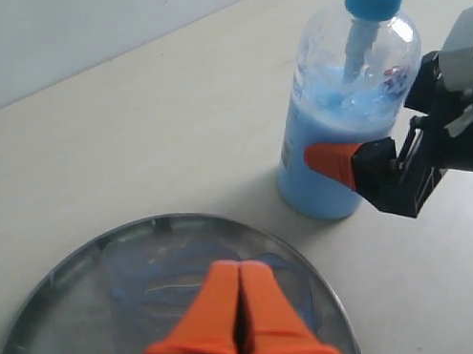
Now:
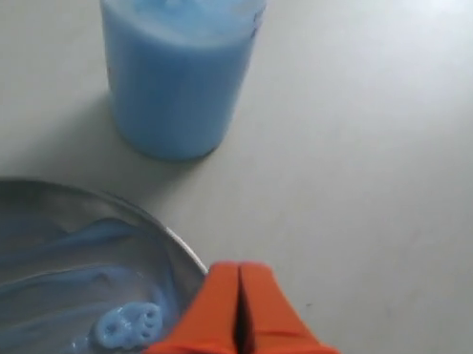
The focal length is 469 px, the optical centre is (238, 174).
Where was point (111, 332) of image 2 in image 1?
hidden
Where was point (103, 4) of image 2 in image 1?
[293, 105]
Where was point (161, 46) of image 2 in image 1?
[328, 131]
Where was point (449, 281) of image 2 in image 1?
out of view
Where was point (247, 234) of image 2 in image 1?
[372, 281]
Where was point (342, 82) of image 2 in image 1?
[461, 178]
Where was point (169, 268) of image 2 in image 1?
[310, 294]
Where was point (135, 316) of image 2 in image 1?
hidden
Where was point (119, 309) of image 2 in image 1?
hidden
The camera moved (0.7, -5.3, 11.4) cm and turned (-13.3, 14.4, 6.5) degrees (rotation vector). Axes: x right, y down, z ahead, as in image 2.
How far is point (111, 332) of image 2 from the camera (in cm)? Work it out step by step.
Match in image 1: hidden, so can't triangulate
Depth by eye ≈ 27.0 cm
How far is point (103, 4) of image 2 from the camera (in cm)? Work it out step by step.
Match in image 1: (293, 105)
Lens distortion: small
With the camera's turn undone = (293, 105) rotated by (13.3, -14.4, -6.5) degrees = (159, -13)
Disparity in x = 159 - 103 = 56 px
Pixels from centre = 159 - 238 = -79 px
Depth = (focal length × move right - pixels from centre × move ahead) / disparity = (469 × 0.7 - (-79) × 11.4) / 56 = (328.3 - (-900.6)) / 56 = 1228.9 / 56 = 21.9 cm
